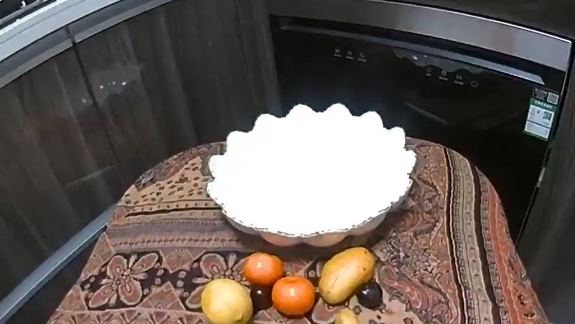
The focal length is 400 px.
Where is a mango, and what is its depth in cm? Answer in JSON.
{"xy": [347, 274], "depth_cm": 43.4}
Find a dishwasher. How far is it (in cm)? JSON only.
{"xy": [420, 79], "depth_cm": 65.1}
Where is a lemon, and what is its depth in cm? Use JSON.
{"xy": [227, 304], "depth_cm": 39.5}
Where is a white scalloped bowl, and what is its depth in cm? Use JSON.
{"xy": [312, 178], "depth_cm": 59.5}
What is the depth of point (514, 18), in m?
0.48
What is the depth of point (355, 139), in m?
0.61
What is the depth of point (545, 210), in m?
0.65
